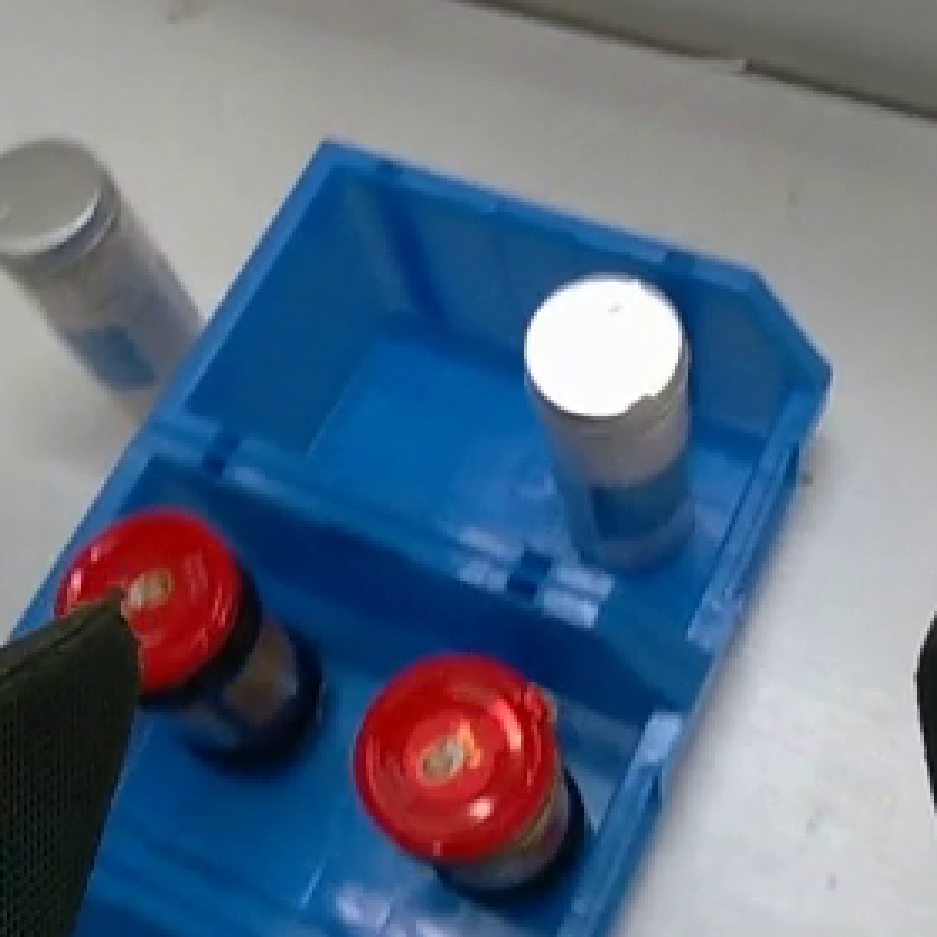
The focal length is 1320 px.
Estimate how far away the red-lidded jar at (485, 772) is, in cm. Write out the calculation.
Actual span ≈ 6.4 cm
Edges: (366, 806), (560, 751)
Apparent span = √((560 − 366)² + (806 − 751)²) = 202 px
Distance = focal length × actual span ÷ apparent span = 1320 × 6.4 ÷ 202 = 41.8 cm
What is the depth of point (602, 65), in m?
0.723
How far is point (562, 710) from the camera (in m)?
0.565
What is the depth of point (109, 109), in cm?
74.6
